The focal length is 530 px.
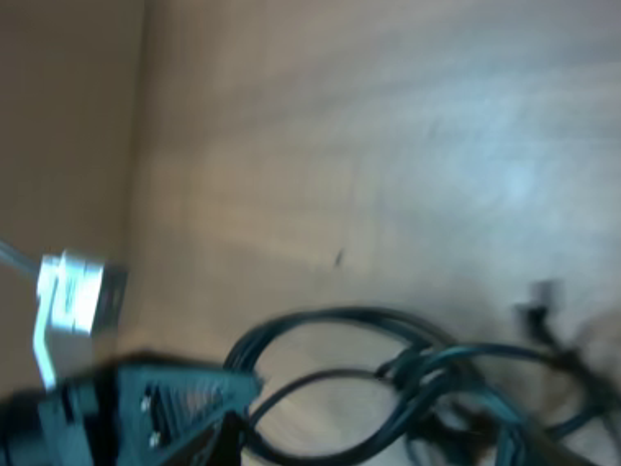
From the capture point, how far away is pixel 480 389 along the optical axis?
31.0cm

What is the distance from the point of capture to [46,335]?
1.039 ft

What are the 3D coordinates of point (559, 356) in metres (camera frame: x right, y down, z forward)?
(0.143, 0.071, 0.287)

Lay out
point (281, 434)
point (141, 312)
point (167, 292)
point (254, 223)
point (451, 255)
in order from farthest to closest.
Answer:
point (141, 312) → point (167, 292) → point (254, 223) → point (281, 434) → point (451, 255)

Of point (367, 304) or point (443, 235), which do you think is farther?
point (367, 304)

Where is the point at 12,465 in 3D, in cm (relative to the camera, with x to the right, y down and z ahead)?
(-15.8, 12.4, 29.9)

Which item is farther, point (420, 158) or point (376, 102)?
point (376, 102)

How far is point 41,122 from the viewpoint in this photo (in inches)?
35.25

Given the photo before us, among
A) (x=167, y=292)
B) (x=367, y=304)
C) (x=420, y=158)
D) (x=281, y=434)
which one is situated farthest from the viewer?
(x=167, y=292)

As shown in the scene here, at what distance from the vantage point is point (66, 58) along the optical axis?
90.4 centimetres

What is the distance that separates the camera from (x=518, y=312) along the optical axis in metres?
0.311

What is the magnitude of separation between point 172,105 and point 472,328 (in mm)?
620

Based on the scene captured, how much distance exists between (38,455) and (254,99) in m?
0.420

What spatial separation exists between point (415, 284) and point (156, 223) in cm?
56.2

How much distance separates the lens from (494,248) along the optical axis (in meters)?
0.329

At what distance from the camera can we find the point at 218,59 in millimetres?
694

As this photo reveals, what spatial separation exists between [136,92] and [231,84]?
0.369 m

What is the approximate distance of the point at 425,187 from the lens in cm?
38.3

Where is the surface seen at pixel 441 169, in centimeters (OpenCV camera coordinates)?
(9.4, -4.5, 37.0)

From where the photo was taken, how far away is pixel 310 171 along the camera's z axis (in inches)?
19.97

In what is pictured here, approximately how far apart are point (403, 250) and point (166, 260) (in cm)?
49.3

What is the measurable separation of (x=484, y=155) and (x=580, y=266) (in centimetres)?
9.9

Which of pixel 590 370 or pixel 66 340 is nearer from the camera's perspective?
pixel 590 370
